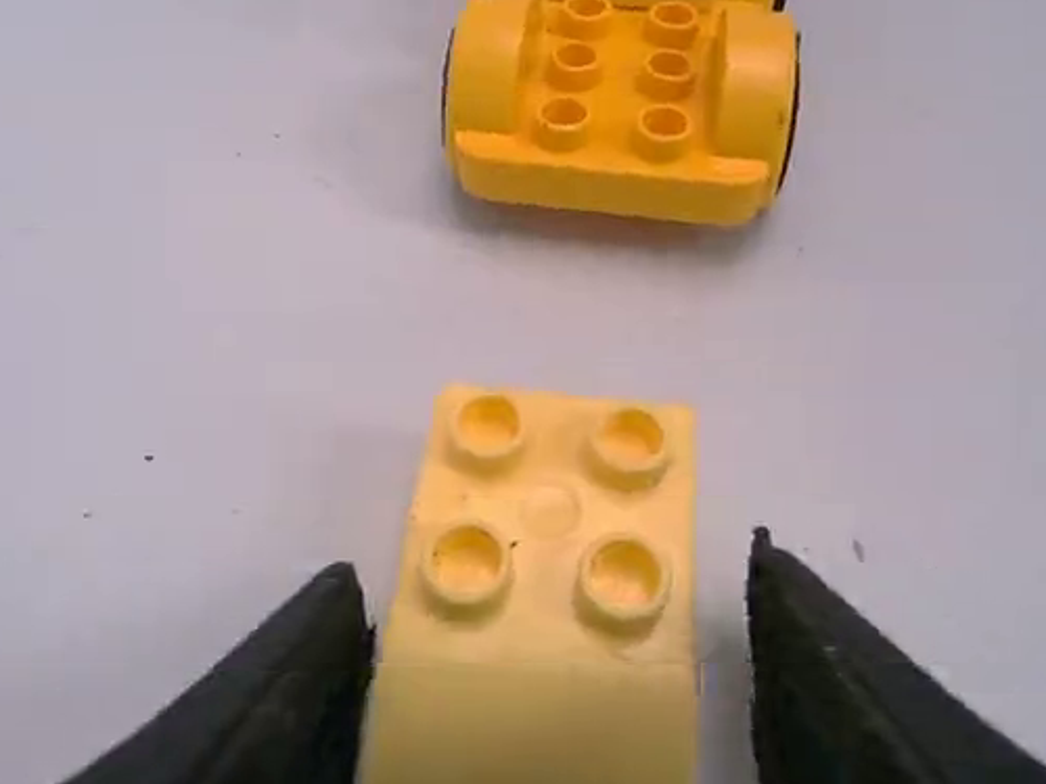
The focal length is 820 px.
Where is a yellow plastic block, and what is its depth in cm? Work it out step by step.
Position in the image: (536, 672)
Edges: (398, 591), (691, 591)
Span in pixels = 691 - 398 = 293 px
True span ≈ 3.0 cm
Depth = focal length * true span / span in pixels = 820 * 3.0 / 293 = 8.4 cm
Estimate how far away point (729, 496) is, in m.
0.115
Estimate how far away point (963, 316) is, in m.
0.137
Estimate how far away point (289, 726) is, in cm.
6.9
